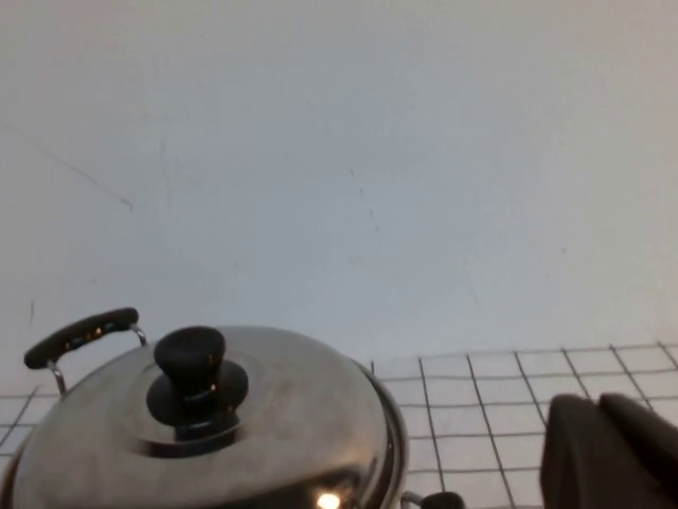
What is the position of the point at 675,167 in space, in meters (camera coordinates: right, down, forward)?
(0.306, -0.092, 0.586)

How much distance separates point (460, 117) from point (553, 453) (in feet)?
1.55

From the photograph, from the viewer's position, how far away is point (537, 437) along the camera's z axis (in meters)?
0.57

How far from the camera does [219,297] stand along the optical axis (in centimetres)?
63.3

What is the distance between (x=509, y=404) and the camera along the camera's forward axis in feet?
2.01

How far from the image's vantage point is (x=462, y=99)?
0.54m

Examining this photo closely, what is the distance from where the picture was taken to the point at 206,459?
29.6 cm

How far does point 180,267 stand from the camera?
614 millimetres

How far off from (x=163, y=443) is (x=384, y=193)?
0.34 metres

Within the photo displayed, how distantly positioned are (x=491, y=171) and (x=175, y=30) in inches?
11.49

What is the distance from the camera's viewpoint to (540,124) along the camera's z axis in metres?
0.56

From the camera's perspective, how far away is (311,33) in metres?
0.51

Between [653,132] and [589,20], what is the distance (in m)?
0.12

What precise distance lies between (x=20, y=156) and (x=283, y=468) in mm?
401

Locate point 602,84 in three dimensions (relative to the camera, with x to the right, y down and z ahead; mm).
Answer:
(223, -155, 544)

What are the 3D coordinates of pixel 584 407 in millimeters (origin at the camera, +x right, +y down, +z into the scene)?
(41, 23, 108)

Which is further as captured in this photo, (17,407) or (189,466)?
(17,407)

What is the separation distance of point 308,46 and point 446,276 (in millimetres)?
256

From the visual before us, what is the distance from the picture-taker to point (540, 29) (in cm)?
51.9
